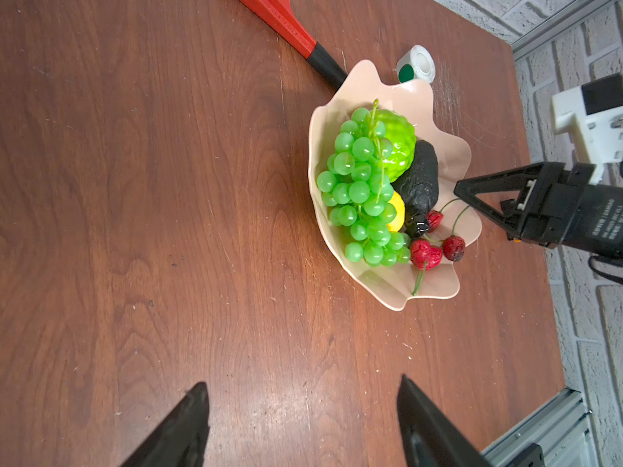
Operator: What's the camera's distance to the table at (99, 202) (metres)?
Robot: 0.21 meters
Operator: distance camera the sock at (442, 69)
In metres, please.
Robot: I can't find the sock in this picture.
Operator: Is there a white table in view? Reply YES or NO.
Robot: NO
